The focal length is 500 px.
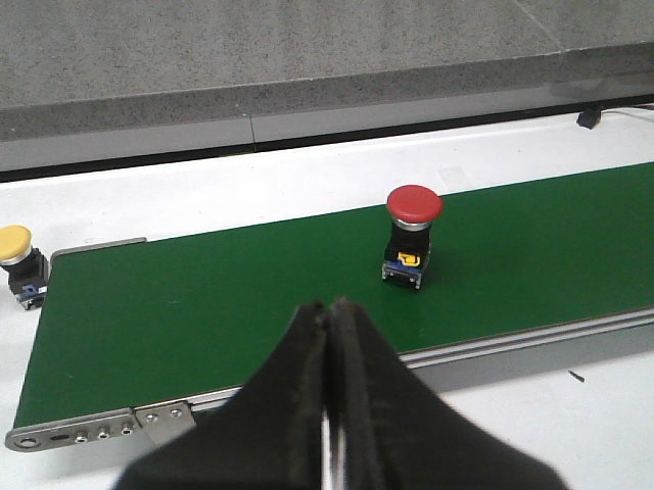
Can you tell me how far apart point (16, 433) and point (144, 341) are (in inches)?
3.59

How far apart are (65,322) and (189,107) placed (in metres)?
0.278

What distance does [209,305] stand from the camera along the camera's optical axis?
1.250ft

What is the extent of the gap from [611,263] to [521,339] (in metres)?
0.105

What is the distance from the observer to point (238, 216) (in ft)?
1.783

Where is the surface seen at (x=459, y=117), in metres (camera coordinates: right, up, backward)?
(0.169, 0.135, -0.646)

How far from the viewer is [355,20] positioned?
2.164ft

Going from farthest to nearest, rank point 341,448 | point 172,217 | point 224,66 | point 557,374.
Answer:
1. point 224,66
2. point 172,217
3. point 557,374
4. point 341,448

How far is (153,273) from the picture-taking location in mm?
405

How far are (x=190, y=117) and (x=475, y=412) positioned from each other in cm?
42.1

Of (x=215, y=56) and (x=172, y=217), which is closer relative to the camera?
(x=172, y=217)

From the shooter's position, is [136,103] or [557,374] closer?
[557,374]

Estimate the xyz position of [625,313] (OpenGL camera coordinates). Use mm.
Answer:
(216, -66, -366)

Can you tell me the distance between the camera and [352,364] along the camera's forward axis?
88mm

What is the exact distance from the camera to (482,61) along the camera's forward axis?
1.884 ft

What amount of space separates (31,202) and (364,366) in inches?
23.24

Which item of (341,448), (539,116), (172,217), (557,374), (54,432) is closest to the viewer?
(341,448)

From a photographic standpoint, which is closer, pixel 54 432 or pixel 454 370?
pixel 54 432

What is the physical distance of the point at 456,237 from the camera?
1.384ft

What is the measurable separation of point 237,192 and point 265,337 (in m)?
0.249

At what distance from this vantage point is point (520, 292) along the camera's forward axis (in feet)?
1.244

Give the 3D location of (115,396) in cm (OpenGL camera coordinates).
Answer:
(-13.9, -11.4, -33.2)

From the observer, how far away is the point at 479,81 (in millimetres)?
592
